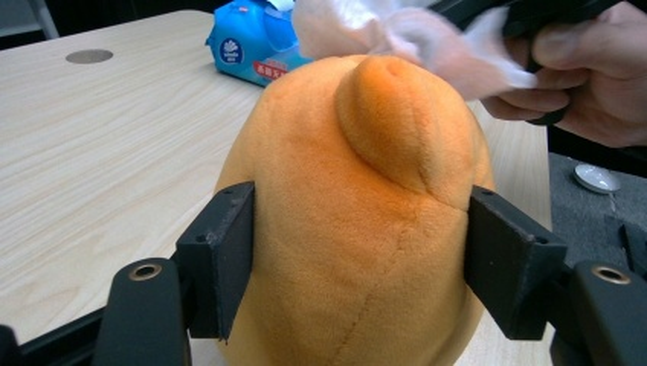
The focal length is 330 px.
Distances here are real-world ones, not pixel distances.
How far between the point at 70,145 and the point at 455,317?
306 millimetres

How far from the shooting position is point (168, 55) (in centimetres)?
42.2

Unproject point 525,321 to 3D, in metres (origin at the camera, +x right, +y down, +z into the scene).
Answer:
(0.044, 0.030, 0.071)

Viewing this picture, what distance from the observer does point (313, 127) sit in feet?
0.287

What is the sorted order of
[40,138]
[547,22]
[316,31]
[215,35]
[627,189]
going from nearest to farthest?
[316,31] → [547,22] → [40,138] → [215,35] → [627,189]

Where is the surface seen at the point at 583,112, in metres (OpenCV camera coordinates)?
(0.158, -0.043, 0.199)

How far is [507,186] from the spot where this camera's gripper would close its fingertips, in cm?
21.4

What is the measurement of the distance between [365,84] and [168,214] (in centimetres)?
18.5

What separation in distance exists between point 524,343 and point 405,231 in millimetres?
146

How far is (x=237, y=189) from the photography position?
0.090 metres

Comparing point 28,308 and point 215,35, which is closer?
point 28,308

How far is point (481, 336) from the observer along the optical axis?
0.569 ft

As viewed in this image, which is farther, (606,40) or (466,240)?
(606,40)

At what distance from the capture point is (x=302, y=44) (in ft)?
0.397

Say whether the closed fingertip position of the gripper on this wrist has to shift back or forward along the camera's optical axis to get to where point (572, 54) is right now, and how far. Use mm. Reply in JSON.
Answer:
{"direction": "forward", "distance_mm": 26}

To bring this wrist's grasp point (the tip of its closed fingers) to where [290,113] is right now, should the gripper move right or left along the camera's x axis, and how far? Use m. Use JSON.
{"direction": "left", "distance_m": 0.019}

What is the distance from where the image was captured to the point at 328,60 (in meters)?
0.101

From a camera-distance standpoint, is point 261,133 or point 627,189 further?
point 627,189

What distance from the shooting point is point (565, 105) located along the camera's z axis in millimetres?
191

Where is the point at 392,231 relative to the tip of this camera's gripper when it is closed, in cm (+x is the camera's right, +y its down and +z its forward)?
(0.7, 0.4, -3.4)

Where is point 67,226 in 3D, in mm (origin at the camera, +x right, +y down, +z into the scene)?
(-159, 27, 205)

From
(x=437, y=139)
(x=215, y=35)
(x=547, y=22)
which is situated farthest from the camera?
(x=215, y=35)

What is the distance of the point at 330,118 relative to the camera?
0.087m

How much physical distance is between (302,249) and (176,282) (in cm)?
3.1

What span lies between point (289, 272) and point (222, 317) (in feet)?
0.065

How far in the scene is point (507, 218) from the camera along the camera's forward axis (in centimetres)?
7.4

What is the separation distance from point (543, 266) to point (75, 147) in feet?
1.045
